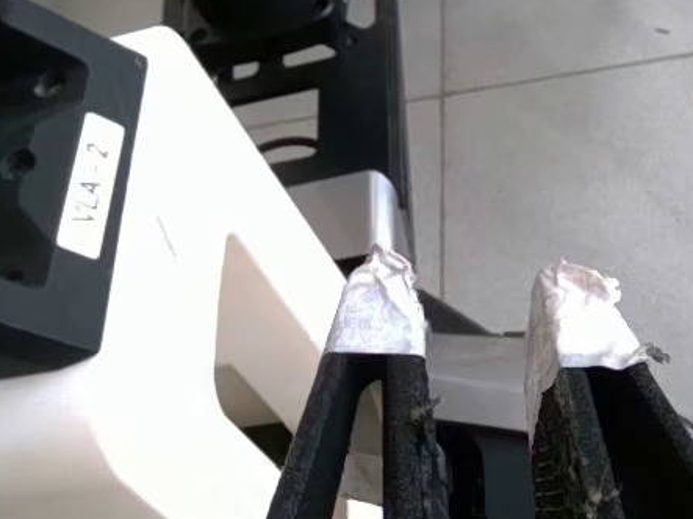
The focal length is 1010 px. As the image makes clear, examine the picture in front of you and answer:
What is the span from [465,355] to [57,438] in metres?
0.554

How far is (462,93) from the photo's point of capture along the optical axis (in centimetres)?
124.1

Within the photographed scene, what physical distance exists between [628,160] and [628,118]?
59mm

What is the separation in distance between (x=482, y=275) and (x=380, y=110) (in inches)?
21.12

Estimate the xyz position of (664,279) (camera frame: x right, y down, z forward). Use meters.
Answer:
(0.325, 0.020, 1.014)

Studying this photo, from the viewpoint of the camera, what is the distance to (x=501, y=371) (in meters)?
0.734

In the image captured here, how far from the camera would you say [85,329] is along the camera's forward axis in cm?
23.5

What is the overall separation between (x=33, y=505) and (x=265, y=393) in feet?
0.575

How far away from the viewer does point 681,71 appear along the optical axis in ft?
3.774

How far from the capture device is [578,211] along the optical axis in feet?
3.584

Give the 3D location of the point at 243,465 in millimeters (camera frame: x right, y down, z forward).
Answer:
(-29, 60, 294)

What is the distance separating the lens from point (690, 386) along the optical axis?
944mm

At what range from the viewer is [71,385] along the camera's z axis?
0.766 feet

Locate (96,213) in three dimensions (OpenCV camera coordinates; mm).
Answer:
(-60, -11, 250)

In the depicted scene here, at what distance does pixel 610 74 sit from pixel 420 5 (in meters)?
0.298

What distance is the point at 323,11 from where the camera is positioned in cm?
61.1

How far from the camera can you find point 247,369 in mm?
395
